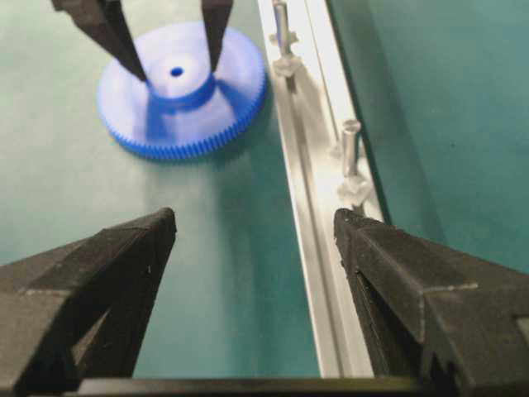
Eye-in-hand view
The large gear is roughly 15.0 cm across.
